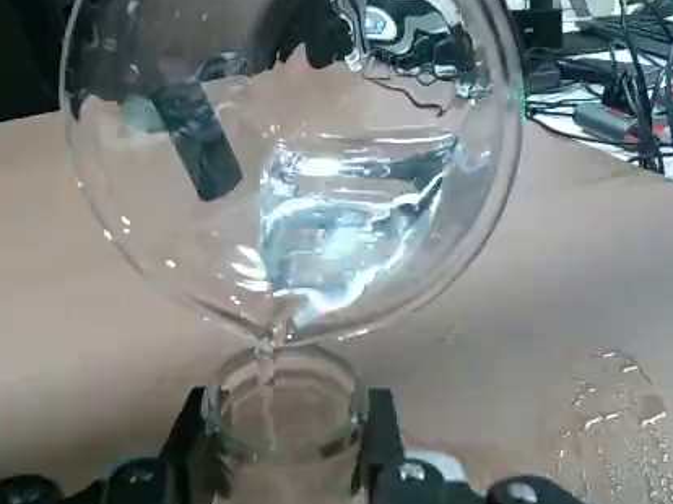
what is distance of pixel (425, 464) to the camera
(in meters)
about 0.120 meters
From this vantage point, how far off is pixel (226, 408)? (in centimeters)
about 15.1 centimeters
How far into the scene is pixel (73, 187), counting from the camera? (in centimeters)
about 78.5 centimeters
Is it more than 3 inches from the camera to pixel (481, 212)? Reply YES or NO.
YES
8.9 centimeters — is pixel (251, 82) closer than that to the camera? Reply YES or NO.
NO
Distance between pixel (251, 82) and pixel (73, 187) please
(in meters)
about 0.679 meters
